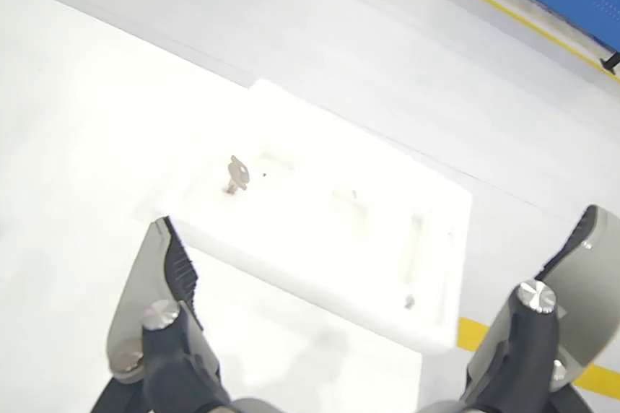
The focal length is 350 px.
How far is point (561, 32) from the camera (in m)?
2.52
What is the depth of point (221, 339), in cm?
29.5
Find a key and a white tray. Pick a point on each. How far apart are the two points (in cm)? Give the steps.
Key: pixel (235, 173), depth ≈ 31.6 cm
White tray: pixel (346, 250), depth ≈ 34.3 cm
Difference in the image plane ≈ 12.4 cm
Depth difference = 34.3 - 31.6 = 2.7 cm
Distance = √(difference in the image plane² + depth difference²) = √(12.4² + 2.7²) = 12.7 cm
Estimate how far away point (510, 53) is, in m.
2.11
